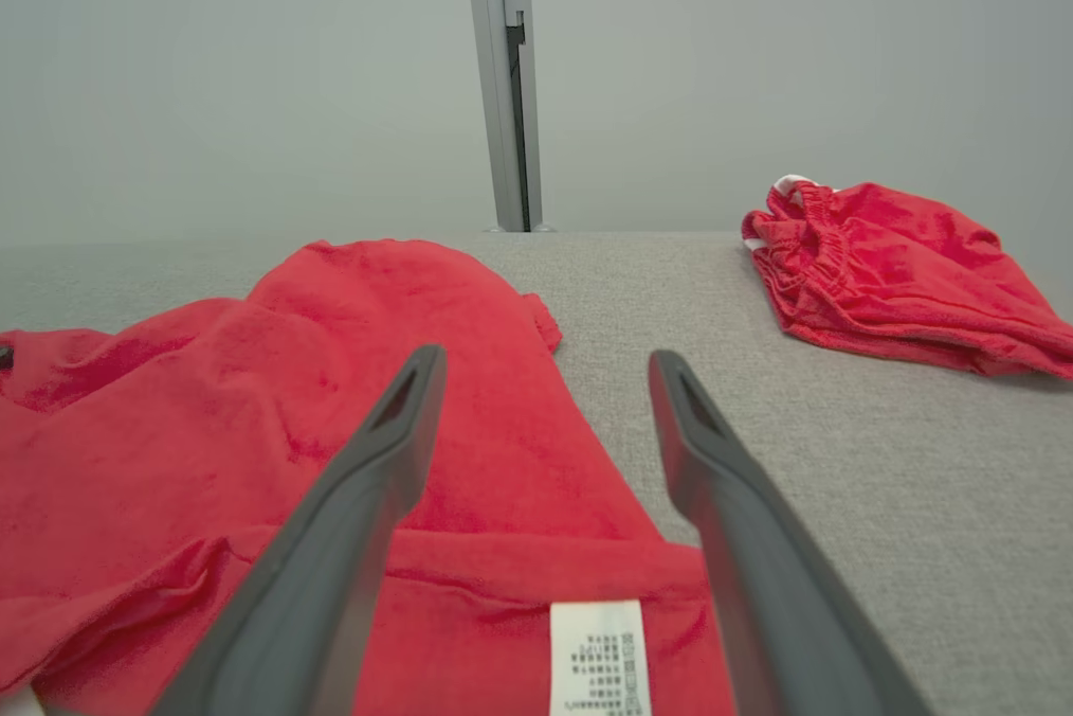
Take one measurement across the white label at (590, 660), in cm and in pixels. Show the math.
True size ≈ 2.5 cm
Edge pixels: (551, 660), (646, 660)
Size in pixels = 646 - 551 = 95 px
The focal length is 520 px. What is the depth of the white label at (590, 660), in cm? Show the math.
Distance from the camera = focal length · true size / size in pixels = 520 · 2.5 / 95 = 13.7 cm
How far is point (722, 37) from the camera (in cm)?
55.6
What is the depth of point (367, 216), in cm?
71.8
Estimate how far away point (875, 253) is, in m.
0.298
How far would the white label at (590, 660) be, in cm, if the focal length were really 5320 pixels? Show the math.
Distance from the camera = focal length · true size / size in pixels = 5320 · 2.5 / 95 = 140.0 cm
